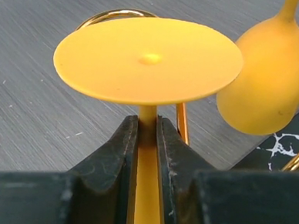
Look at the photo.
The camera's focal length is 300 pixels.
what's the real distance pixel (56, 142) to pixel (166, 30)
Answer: 363 mm
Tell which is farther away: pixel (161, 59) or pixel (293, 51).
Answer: pixel (293, 51)
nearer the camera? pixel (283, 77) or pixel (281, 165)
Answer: pixel (283, 77)
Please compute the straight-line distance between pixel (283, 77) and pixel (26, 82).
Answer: 424 mm
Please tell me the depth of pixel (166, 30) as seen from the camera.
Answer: 136 mm
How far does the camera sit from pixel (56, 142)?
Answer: 457 mm
